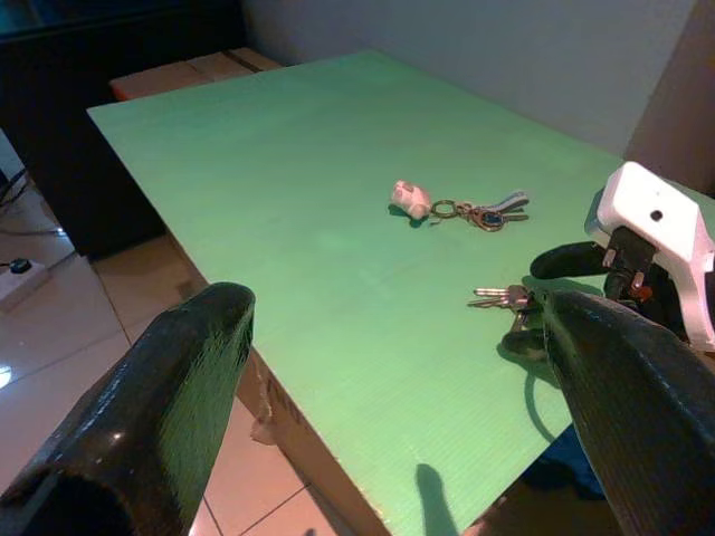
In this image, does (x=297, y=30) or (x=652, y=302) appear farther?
(x=297, y=30)

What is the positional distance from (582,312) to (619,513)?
0.111ft

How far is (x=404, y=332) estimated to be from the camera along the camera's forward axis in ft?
1.090

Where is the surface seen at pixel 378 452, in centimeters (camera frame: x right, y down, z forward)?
(0.9, 10.9, 26.9)

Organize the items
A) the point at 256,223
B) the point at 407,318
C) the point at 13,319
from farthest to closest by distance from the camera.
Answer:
the point at 13,319
the point at 256,223
the point at 407,318

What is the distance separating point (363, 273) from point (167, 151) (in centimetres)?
27.8

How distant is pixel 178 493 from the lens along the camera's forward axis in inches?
2.67

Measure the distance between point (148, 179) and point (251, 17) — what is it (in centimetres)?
68.1

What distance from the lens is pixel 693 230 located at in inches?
8.88

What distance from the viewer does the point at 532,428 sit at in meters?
0.283

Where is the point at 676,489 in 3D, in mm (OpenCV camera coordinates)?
(42, 29, 60)

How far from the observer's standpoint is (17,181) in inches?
50.22

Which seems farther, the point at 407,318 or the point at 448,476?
the point at 407,318

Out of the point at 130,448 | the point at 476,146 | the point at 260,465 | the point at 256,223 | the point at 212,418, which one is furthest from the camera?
the point at 260,465

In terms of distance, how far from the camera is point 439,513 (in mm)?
247

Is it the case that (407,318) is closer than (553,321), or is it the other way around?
(553,321)

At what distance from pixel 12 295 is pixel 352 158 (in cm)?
89.3

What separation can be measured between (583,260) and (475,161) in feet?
0.734

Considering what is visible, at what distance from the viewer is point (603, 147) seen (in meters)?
0.527

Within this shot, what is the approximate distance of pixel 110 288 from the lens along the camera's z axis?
102.5 centimetres

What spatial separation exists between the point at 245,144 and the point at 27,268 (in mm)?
801

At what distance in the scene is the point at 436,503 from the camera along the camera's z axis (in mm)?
251

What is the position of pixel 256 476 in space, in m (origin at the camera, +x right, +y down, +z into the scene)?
(-0.183, 0.358, 0.782)
